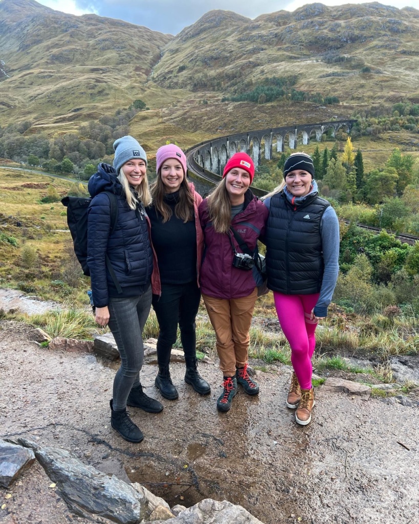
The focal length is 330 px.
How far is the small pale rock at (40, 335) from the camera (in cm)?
500.4
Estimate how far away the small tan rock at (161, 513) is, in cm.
197.1
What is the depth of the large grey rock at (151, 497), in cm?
213.1
